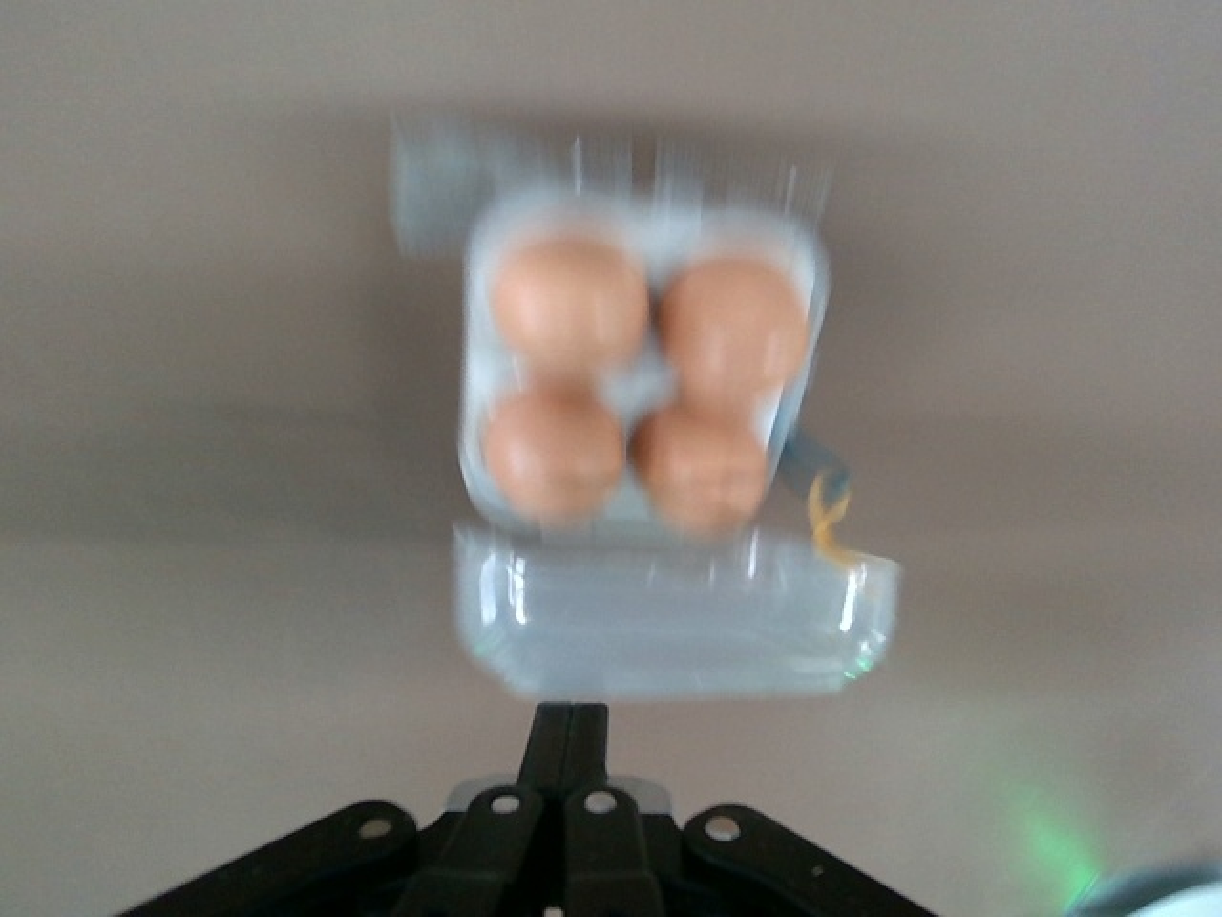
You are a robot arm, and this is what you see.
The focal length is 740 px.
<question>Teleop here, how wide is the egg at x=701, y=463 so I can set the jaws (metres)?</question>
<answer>Approximately 0.038 meters.</answer>
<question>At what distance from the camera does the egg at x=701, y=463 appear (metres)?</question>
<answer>Approximately 0.234 meters.</answer>
